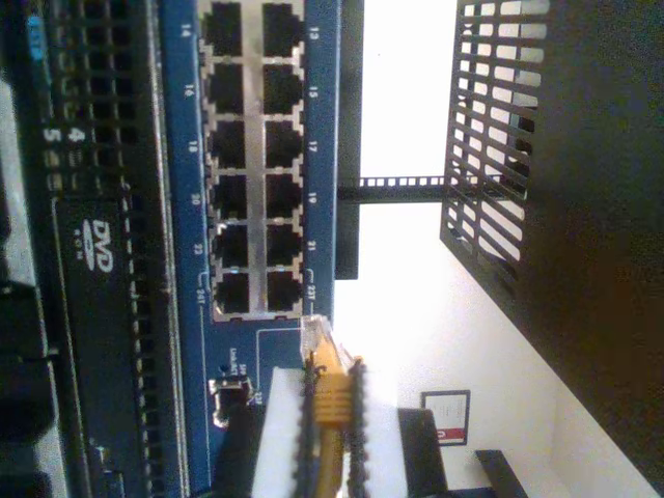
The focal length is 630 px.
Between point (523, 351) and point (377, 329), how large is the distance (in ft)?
2.239

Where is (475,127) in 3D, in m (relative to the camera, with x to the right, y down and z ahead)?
(0.112, -0.098, 0.521)

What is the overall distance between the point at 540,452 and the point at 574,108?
294.6 cm

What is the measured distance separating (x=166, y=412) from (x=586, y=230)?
0.818 ft

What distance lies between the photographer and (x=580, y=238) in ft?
1.141

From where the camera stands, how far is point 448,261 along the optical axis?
283.5cm

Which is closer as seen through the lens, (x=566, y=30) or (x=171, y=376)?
(x=171, y=376)

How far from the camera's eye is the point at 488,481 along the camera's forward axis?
9.785 feet

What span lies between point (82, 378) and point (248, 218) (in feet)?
0.203

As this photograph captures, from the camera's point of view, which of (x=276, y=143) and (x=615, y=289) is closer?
(x=276, y=143)

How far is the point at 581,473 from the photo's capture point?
2930 millimetres

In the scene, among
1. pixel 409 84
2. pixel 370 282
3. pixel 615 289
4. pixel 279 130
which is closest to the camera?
pixel 279 130

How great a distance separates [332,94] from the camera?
0.166 m

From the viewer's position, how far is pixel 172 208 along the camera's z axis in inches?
6.69

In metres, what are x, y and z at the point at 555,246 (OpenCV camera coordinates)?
(0.128, 0.000, 0.378)

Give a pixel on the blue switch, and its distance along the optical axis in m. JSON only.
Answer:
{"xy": [259, 165], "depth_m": 0.170}

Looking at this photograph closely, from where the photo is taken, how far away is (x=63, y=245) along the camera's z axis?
0.159 metres

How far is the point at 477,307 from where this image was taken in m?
2.872
